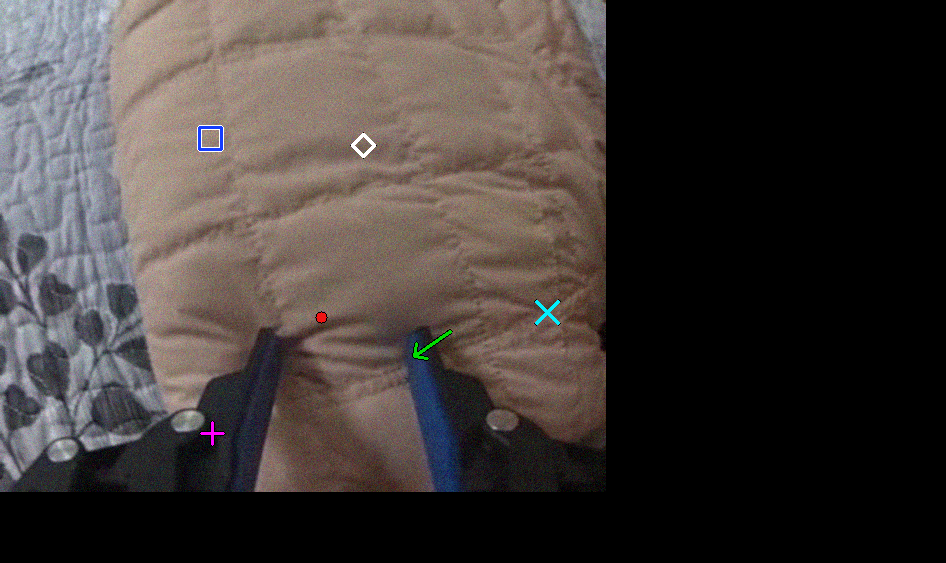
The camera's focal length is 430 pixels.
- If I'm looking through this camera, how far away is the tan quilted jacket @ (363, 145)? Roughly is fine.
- 130 mm.
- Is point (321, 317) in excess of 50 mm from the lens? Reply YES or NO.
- YES.
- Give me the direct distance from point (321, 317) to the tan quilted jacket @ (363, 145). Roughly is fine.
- 54 mm.
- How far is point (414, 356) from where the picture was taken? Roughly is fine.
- 104 mm.
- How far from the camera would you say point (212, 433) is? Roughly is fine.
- 76 mm.
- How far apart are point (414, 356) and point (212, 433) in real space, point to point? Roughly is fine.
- 54 mm.
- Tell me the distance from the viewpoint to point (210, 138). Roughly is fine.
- 137 mm.
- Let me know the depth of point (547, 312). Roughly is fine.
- 121 mm.
